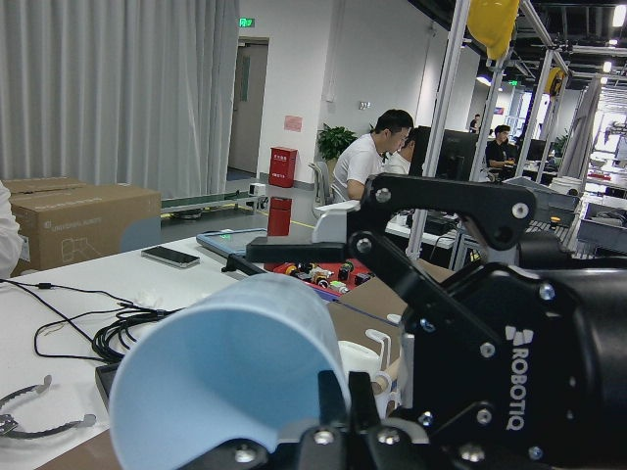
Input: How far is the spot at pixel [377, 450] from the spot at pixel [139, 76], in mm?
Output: Approx. 4194 mm.
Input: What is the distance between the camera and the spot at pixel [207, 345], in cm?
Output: Approx. 20 cm.
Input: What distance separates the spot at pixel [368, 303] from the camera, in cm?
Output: Approx. 104 cm.
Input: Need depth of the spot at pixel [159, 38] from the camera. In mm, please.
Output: Approx. 3825 mm.
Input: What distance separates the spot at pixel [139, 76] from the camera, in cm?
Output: Approx. 378 cm.
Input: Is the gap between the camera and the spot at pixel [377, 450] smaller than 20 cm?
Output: Yes.
